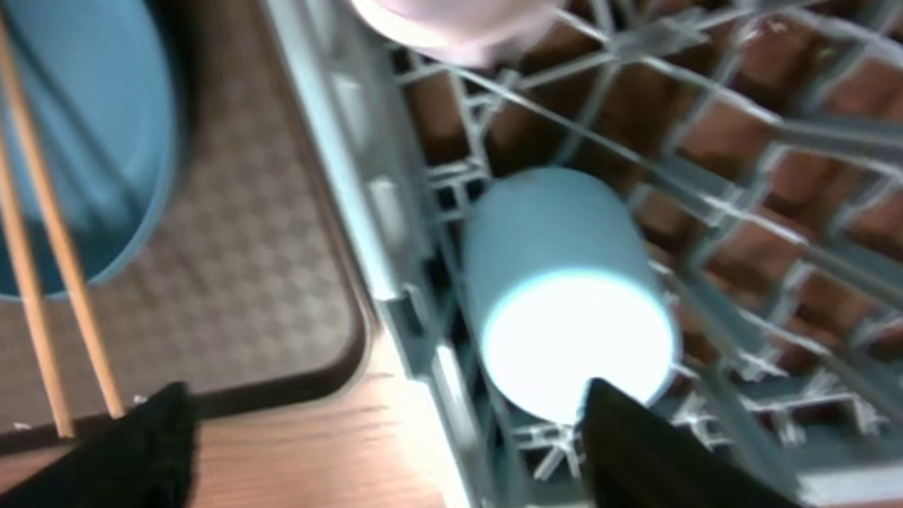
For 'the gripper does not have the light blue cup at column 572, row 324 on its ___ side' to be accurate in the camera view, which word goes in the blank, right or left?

left

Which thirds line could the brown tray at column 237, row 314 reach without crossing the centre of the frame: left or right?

left

